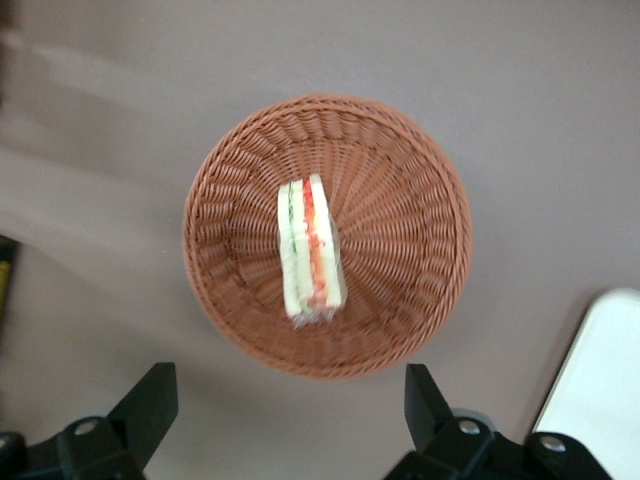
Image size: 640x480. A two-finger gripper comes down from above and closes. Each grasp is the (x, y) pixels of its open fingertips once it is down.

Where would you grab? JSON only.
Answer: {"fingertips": [[270, 254], [348, 237]]}

